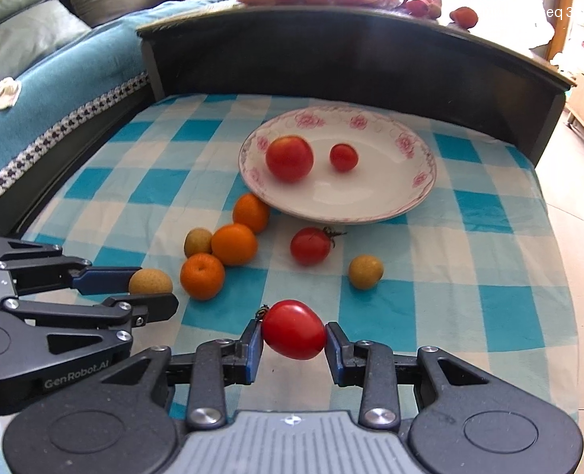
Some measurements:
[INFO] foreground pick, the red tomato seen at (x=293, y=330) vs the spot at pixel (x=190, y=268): The red tomato seen at (x=293, y=330)
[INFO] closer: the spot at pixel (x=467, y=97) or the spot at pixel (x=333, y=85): The spot at pixel (x=467, y=97)
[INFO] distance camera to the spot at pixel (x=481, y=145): 32.0 cm
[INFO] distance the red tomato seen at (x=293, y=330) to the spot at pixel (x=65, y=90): 46.2 cm
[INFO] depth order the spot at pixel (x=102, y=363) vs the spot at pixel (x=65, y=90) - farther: The spot at pixel (x=65, y=90)
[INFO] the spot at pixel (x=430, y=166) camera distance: 24.5 cm
